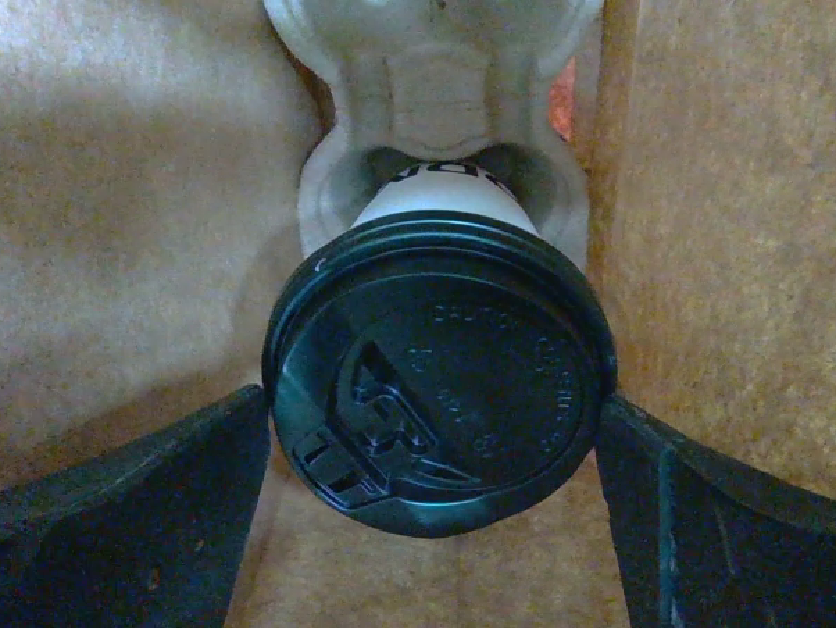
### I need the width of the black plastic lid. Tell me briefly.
Something like 7.9 cm.

